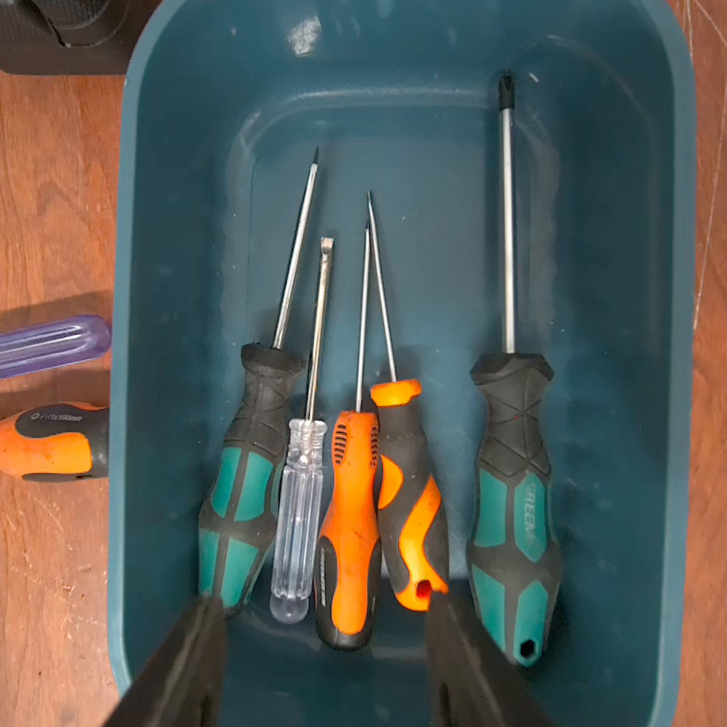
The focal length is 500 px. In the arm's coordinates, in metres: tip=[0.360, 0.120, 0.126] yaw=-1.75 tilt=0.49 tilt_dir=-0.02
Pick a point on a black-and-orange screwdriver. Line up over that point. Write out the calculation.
Black-and-orange screwdriver: pixel (409, 498)
Going straight down, the gripper lands at: (360, 496)
Gap right in the image ~ 0.019 m
Gap up in the image ~ 0.001 m
Image right, in the arm's axes = (cos(yaw), sin(yaw)) = (cos(-1.75), sin(-1.75)) = (-0.178, -0.984)
Image up, in the arm's axes = (-sin(yaw), cos(yaw)) = (0.984, -0.178)
Move = gap right * image right + gap up * image up = 0.019 * (-0.178, -0.984) + 0.001 * (0.984, -0.178) = (-0.002, -0.019) m
Goal = tip + move = (0.360, 0.120) + (-0.002, -0.019) = (0.358, 0.101) m
Length of the move = sqrt((-0.002)**2 + (-0.019)**2) = 0.019 m
Lined up to begin with (within 0.02 m)? 0.019 < 0.02, so yes
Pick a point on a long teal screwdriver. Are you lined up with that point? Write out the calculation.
Long teal screwdriver: pixel (242, 501)
Going straight down, the gripper lands at: (360, 496)
Gap right in the image ~ -0.044 m
Gap up in the image ~ -0.001 m
Image right, in the arm's axes = (cos(yaw), sin(yaw)) = (cos(-1.75), sin(-1.75)) = (-0.178, -0.984)
Image up, in the arm's axes = (-sin(yaw), cos(yaw)) = (0.984, -0.178)
Move = gap right * image right + gap up * image up = -0.044 * (-0.178, -0.984) + (-0.001) * (0.984, -0.178) = (0.007, 0.043) m
Goal = tip + move = (0.360, 0.120) + (0.007, 0.043) = (0.367, 0.163) m
Length of the move = sqrt(0.007**2 + 0.043**2) = 0.044 m
Lined up (within 0.02 m)? 0.044 >= 0.02, so no
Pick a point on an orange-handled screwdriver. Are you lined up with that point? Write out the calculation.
Orange-handled screwdriver: pixel (51, 442)
Going straight down, the gripper lands at: (360, 496)
Gap right in the image ~ -0.119 m
Gap up in the image ~ 0.018 m
Image right, in the arm's axes = (cos(yaw), sin(yaw)) = (cos(-1.75), sin(-1.75)) = (-0.178, -0.984)
Image up, in the arm's axes = (-sin(yaw), cos(yaw)) = (0.984, -0.178)
Move = gap right * image right + gap up * image up = -0.119 * (-0.178, -0.984) + 0.018 * (0.984, -0.178) = (0.039, 0.114) m
Goal = tip + move = (0.360, 0.120) + (0.039, 0.114) = (0.399, 0.234) m
Length of the move = sqrt(0.039**2 + 0.114**2) = 0.120 m
Lined up (within 0.02 m)? 0.120 >= 0.02, so no
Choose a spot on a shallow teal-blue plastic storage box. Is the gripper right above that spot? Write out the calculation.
Shallow teal-blue plastic storage box: pixel (341, 43)
Going straight down, the gripper lands at: (360, 496)
Gap right in the image ~ -0.007 m
Gap up in the image ~ 0.157 m
Image right, in the arm's axes = (cos(yaw), sin(yaw)) = (cos(-1.75), sin(-1.75)) = (-0.178, -0.984)
Image up, in the arm's axes = (-sin(yaw), cos(yaw)) = (0.984, -0.178)
Move = gap right * image right + gap up * image up = -0.007 * (-0.178, -0.984) + 0.157 * (0.984, -0.178) = (0.156, -0.021) m
Goal = tip + move = (0.360, 0.120) + (0.156, -0.021) = (0.516, 0.099) m
Length of the move = sqrt(0.156**2 + (-0.021)**2) = 0.157 m
Lined up (within 0.02 m)? 0.157 >= 0.02, so no
